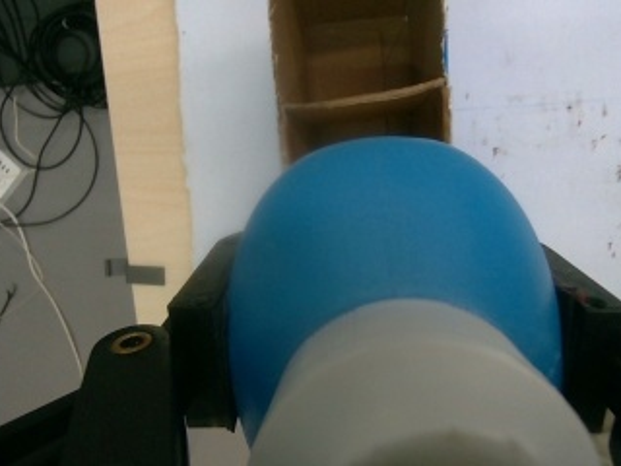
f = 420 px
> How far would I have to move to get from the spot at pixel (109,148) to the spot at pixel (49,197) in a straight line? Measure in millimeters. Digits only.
231
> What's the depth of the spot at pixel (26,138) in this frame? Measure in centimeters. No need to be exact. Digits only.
121
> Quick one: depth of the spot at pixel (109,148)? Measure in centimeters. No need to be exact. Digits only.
118
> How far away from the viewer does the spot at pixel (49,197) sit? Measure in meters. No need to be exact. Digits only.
1.22
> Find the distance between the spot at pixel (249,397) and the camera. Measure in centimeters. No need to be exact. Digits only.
8
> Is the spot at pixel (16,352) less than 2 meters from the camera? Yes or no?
Yes
